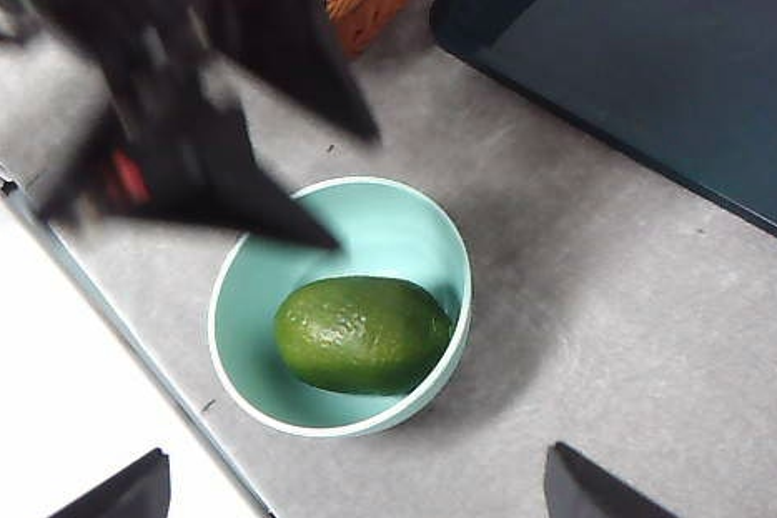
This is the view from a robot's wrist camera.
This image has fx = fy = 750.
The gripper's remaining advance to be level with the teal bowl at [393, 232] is 240 millimetres.
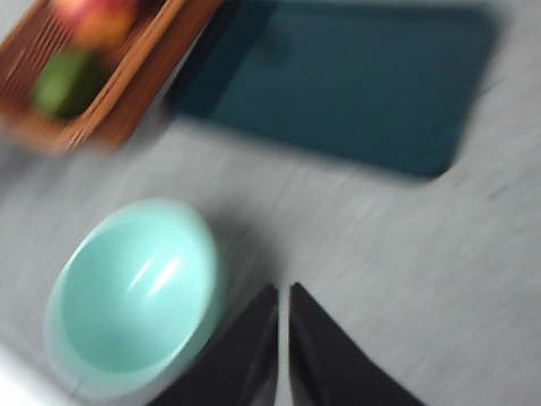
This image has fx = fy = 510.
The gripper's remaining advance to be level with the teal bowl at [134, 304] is 216 millimetres.
